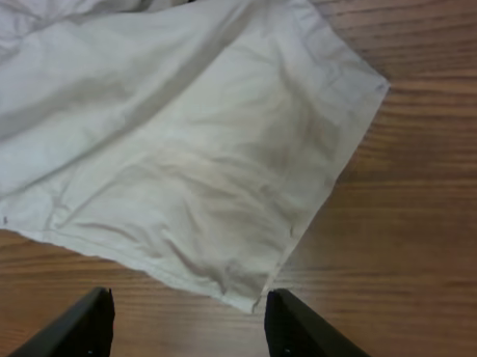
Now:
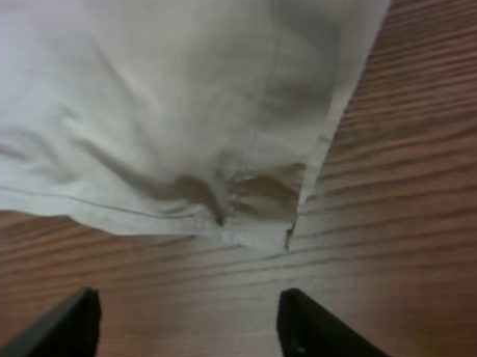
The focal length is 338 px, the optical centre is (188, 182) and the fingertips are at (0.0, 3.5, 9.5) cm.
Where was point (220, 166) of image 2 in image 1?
[229, 266]
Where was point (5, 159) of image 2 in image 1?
[125, 238]
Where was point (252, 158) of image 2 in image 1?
[244, 266]
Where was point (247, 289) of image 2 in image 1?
[234, 330]
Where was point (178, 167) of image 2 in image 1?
[209, 262]
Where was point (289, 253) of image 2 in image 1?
[255, 315]
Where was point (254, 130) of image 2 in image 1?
[248, 254]
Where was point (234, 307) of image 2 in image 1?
[226, 340]
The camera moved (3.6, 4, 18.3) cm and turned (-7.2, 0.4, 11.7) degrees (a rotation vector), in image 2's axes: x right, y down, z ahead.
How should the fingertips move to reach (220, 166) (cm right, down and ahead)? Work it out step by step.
Same point in image 1: (229, 266)
Lens distortion: small
With the camera's turn undone = (229, 266) rotated by (7.2, -0.4, -11.7) degrees = (237, 213)
Shift in y = 213 - 166 = 47 px
Pixels from centre = 213 - 182 = 31 px
Depth = (focal length * move down - pixels from centre * move ahead) / shift = (338 * 4 - 31 * 18.3) / 47 = (1352 - 567.3) / 47 = 784.7 / 47 = 16.7 cm
Right of the camera = (x - centre x) * depth / focal length = (220 - 188) * 16.7 / 338 = 1.6 cm
Down from the camera = (y - centre y) * depth / focal length = (166 - 182) * 16.7 / 338 = -0.8 cm
Offset = (right, down, depth) - fingertips = (1.6, -0.8, 16.7) - (0.0, 3.5, 9.5) = (1.6, -4.3, 7.2) cm
Would closing now pinch that exact spot? no
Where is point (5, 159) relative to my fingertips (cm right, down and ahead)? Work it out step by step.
Same point in image 1: (125, 238)
Lens distortion: small
With the camera's turn undone = (125, 238) rotated by (7.2, -0.4, -11.7) degrees = (132, 207)
Shift in x = 132 - 5 = 127 px
Pixels from centre = 132 - 188 = -56 px
Depth = (focal length * move right - pixels from centre * move ahead) / shift = (338 * 3.6 - (-56) * 18.3) / 127 = (1216.8 - (-1024.8)) / 127 = 2241.6 / 127 = 17.7 cm
Right of the camera = (x - centre x) * depth / focal length = (5 - 188) * 17.7 / 338 = -9.6 cm
Down from the camera = (y - centre y) * depth / focal length = (159 - 182) * 17.7 / 338 = -1.2 cm
Offset = (right, down, depth) - fingertips = (-9.6, -1.2, 17.7) - (0.0, 3.5, 9.5) = (-9.6, -4.7, 8.2) cm
Would closing now pinch that exact spot? no
